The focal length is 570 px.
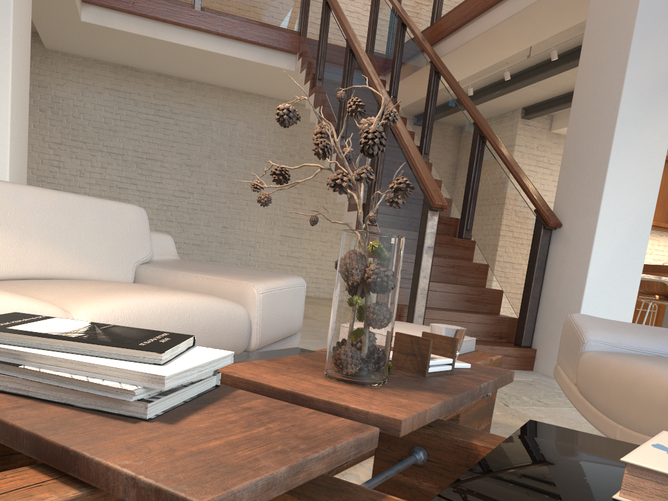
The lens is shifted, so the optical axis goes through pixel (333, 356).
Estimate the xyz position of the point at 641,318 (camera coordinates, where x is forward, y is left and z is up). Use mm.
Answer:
(8698, -4704, 589)

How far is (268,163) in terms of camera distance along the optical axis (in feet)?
28.1

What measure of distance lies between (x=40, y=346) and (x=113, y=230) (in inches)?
74.3

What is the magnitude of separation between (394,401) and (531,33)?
550 centimetres

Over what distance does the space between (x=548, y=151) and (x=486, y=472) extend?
28.4 feet

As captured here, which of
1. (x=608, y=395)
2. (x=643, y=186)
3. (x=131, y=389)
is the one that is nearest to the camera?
(x=131, y=389)

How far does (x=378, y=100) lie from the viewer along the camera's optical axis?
4.49 m

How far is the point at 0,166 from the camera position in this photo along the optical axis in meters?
2.50

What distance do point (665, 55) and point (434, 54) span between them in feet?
8.66

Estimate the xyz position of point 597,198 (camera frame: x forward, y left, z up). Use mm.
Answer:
(3612, -1672, 1003)

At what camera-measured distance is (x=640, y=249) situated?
3.75 m

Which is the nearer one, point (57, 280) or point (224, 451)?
point (224, 451)

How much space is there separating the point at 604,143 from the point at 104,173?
6.60 meters

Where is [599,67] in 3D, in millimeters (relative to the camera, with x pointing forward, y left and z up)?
(3655, -1708, 1857)

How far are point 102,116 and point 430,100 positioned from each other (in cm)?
467

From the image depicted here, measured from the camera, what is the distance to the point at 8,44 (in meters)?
2.43

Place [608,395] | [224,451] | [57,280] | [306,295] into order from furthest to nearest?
[306,295] > [57,280] > [608,395] > [224,451]

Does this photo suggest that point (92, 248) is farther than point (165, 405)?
Yes

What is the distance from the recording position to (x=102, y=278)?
241 cm

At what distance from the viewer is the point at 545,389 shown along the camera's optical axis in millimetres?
3428

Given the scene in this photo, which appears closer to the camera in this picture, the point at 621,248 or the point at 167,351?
the point at 167,351

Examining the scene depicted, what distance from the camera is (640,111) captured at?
354 centimetres

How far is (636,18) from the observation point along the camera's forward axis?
3403 mm
